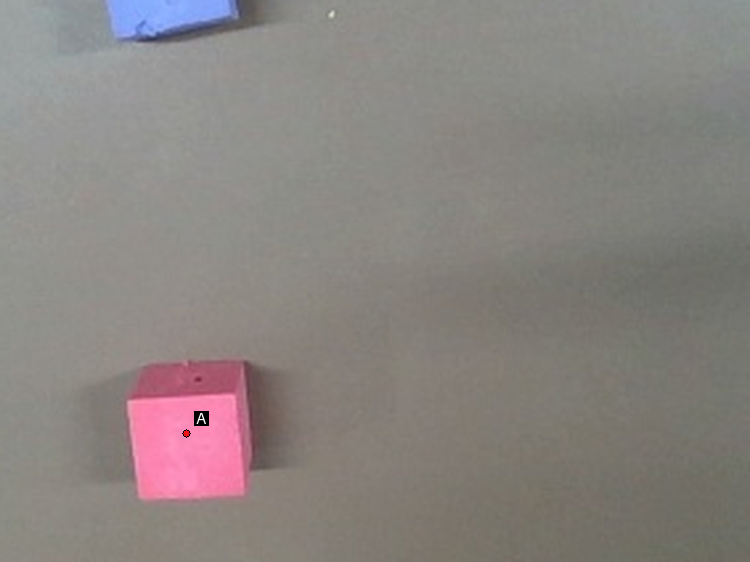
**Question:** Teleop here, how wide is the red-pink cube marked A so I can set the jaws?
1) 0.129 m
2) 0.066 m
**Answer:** 2) 0.066 m

